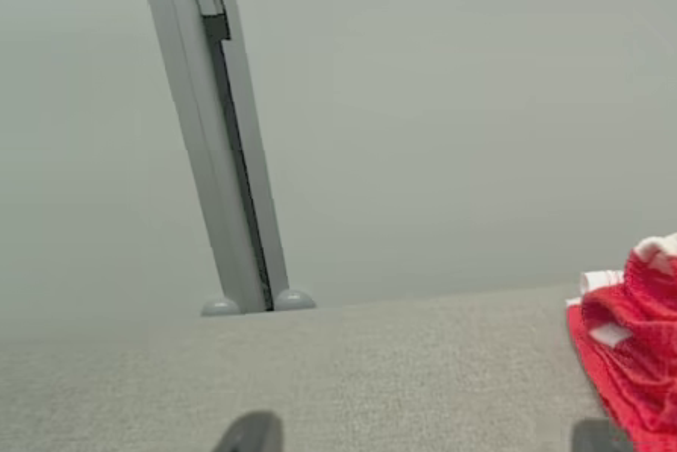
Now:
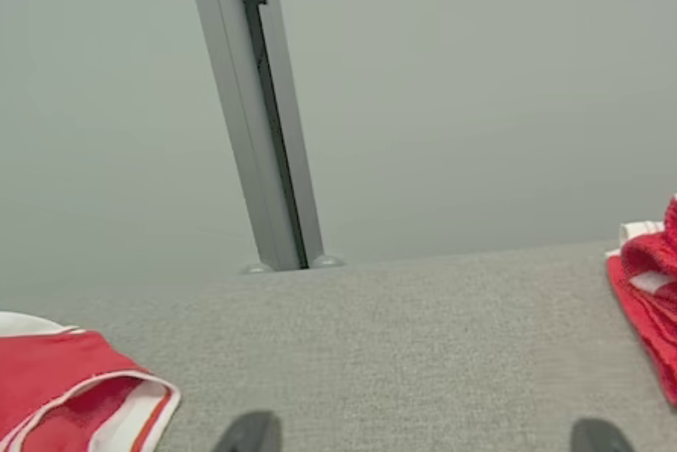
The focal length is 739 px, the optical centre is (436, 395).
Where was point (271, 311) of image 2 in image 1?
[225, 361]
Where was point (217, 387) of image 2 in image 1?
[163, 446]
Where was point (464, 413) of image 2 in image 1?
out of view
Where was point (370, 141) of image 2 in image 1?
[335, 178]
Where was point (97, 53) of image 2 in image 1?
[57, 87]
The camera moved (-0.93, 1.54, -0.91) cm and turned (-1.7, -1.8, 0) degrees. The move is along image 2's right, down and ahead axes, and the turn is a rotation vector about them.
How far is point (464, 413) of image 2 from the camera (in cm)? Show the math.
Match in image 1: out of view, so can't triangulate
Depth ≈ 27.6 cm
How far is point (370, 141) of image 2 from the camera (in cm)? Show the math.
Match in image 1: (335, 178)
Lens distortion: small
Without the rotation = (335, 178) rotated by (1.7, 1.8, 0) degrees = (358, 155)
Shift in y = 155 − 141 = 14 px
Pixels from centre = 155 − 395 = -240 px
Depth = (focal length × move down − pixels from centre × move ahead) / shift = (739 × 1.54 − (-240) × (-0.91)) / 14 = (1138.06 − 218.4) / 14 = 919.66 / 14 = 65.7 cm
